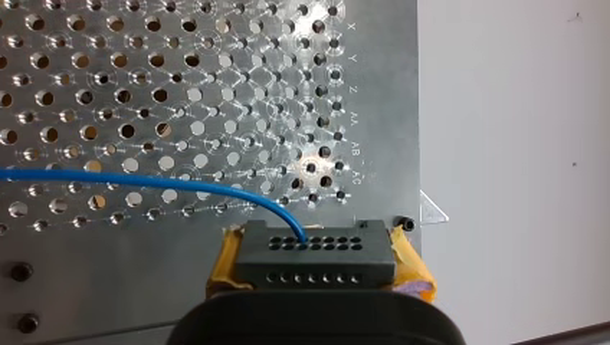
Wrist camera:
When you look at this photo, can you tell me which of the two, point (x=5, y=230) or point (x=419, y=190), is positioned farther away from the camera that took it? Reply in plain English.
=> It would be point (x=419, y=190).
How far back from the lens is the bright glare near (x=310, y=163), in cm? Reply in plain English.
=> Around 28.6 cm.
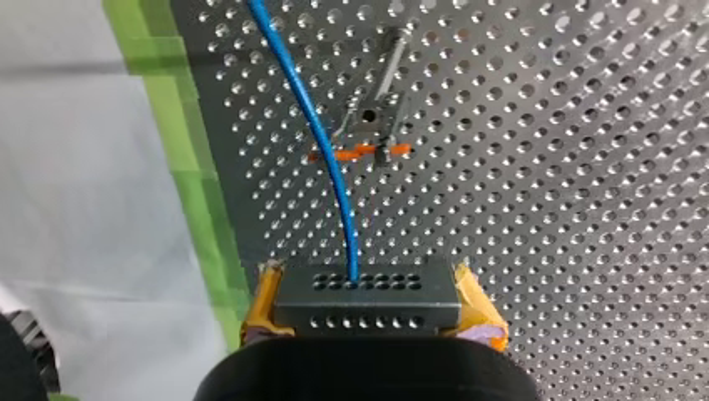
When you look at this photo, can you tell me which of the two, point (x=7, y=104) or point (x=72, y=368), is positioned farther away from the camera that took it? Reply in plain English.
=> It would be point (x=72, y=368).
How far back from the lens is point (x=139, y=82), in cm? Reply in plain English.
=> Around 38.1 cm.
